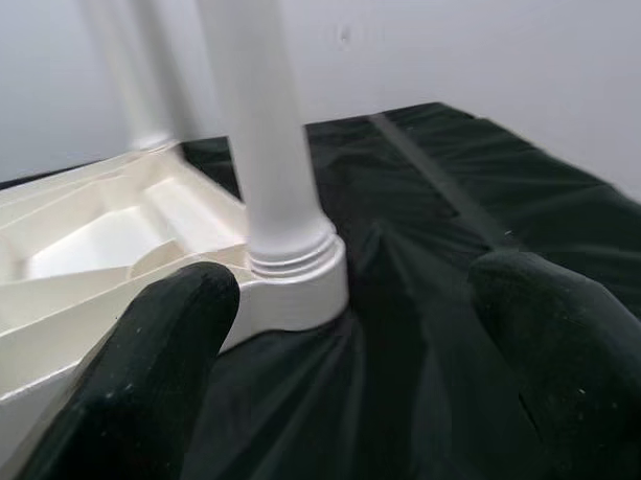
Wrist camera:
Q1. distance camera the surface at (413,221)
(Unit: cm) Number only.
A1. 31.6

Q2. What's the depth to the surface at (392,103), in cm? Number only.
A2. 61.6

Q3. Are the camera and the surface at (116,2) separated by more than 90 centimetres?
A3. no

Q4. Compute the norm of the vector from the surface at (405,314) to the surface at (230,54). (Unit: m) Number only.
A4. 0.156

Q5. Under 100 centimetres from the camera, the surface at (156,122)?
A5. yes

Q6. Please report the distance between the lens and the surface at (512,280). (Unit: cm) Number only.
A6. 8.4

